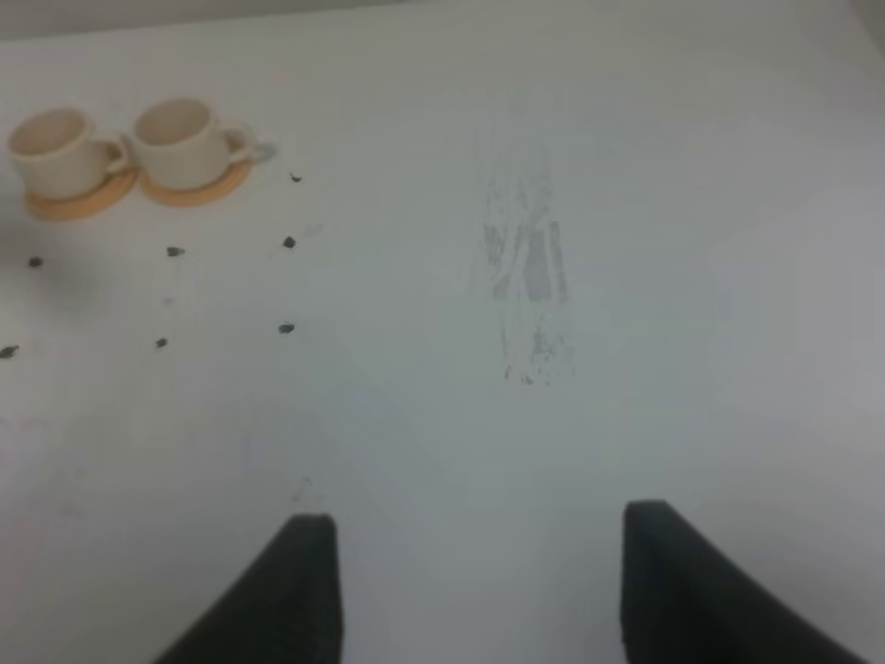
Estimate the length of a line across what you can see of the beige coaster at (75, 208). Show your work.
Physical span ≈ 6.7 cm
Edge pixels: (29, 209), (132, 188)
Apparent span = √((132 - 29)² + (209 - 188)²) = 105 px
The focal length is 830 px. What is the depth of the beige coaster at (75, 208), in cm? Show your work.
Distance = focal length · physical span / apparent span = 830 · 6.7 / 105 = 53.0 cm
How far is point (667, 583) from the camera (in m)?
0.10
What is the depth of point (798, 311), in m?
0.45
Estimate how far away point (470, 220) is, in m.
0.52
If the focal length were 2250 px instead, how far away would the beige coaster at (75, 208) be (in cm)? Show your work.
Distance = focal length · physical span / apparent span = 2250 · 6.7 / 105 = 143.6 cm
